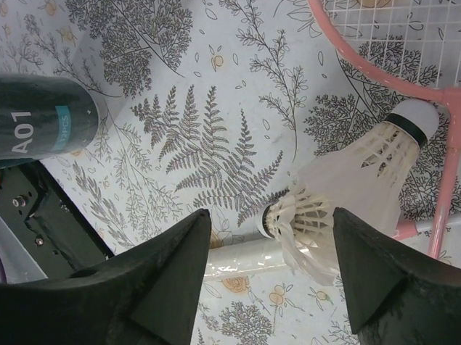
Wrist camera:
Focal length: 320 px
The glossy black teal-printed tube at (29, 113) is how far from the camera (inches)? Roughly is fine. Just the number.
8
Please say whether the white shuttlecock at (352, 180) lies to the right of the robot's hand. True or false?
True.
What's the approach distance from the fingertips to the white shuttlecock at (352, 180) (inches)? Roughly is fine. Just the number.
1
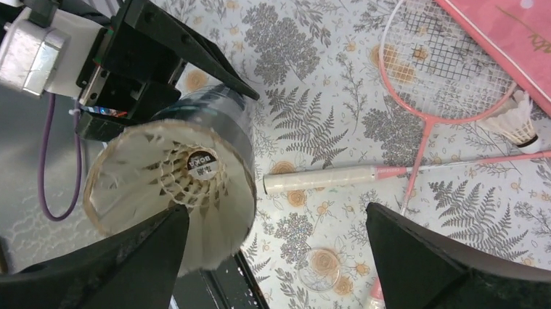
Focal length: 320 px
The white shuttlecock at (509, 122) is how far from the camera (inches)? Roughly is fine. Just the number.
16
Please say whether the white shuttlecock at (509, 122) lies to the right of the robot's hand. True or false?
True.
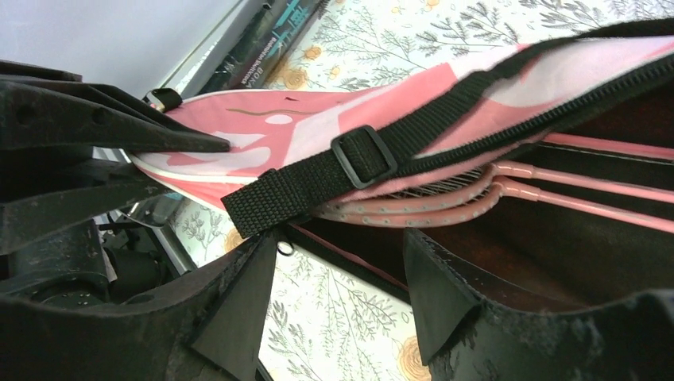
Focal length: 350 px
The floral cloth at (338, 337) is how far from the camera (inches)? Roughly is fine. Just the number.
12
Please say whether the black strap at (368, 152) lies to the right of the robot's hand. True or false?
True.
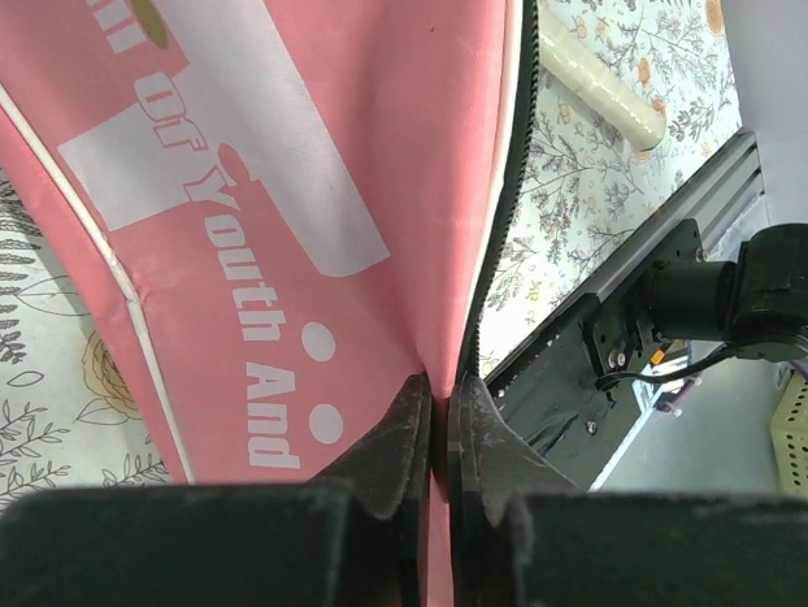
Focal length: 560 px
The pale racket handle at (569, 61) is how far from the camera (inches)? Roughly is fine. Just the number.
14
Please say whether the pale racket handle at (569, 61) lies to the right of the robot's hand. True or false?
True.
